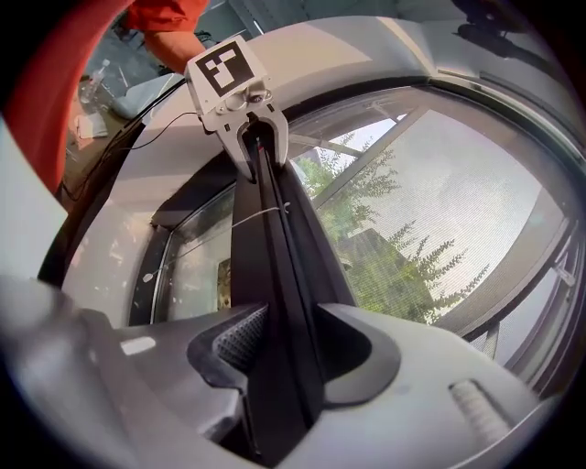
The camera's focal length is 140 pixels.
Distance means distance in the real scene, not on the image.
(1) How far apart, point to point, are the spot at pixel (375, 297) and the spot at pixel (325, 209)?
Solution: 40.2 cm
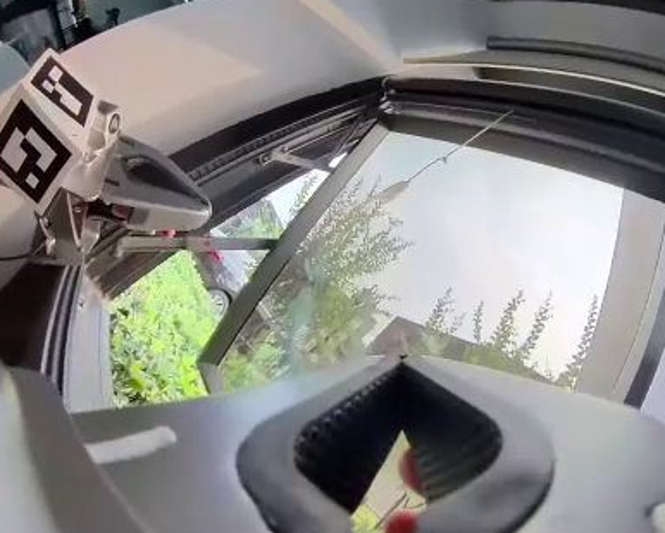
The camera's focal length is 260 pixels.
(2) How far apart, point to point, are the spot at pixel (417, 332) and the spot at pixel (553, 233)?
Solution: 27.1 cm
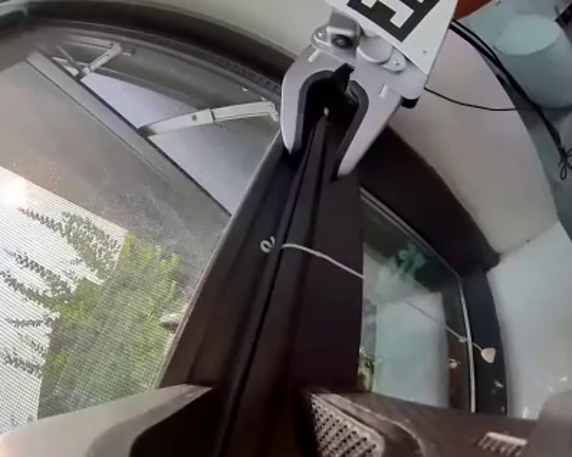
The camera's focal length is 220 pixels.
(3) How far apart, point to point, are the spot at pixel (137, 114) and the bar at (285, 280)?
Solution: 55.5 cm
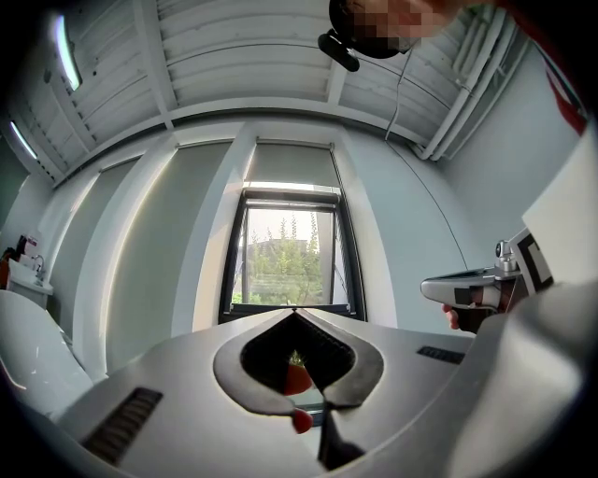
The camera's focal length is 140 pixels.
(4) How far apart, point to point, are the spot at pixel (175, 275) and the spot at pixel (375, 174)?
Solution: 139.6 cm
